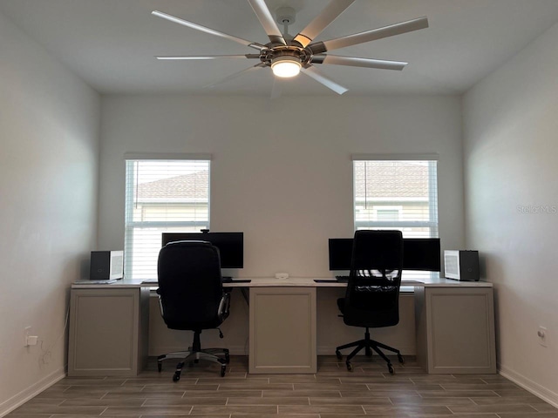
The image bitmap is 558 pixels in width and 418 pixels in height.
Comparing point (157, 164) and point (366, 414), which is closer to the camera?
point (366, 414)

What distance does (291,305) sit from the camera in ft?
12.3

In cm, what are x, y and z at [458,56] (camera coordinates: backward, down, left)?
(-351, -132, -155)

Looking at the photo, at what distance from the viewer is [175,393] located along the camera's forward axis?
10.6 feet

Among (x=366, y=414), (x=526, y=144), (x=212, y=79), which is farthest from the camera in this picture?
(x=212, y=79)

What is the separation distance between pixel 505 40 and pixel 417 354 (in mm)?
2949

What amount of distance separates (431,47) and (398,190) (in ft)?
5.18

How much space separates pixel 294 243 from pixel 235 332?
1117 millimetres

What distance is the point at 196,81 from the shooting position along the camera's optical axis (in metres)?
4.06

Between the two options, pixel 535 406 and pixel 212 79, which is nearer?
pixel 535 406

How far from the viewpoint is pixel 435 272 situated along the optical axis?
4152 mm

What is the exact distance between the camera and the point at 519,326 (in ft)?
11.3

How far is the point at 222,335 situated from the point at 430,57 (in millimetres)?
3229

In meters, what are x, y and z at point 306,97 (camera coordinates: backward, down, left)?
(-4.48, -1.23, -0.30)

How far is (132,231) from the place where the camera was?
173 inches

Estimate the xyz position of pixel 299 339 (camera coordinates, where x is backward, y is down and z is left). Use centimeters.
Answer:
(-370, 119, -19)

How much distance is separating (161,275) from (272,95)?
5.84 ft

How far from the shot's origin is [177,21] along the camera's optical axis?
2275 millimetres

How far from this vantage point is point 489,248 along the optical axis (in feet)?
12.7

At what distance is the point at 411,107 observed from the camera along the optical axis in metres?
4.49

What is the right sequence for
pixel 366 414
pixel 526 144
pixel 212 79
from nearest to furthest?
1. pixel 366 414
2. pixel 526 144
3. pixel 212 79

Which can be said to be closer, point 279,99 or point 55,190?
point 55,190

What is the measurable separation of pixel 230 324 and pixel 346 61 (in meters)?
2.85
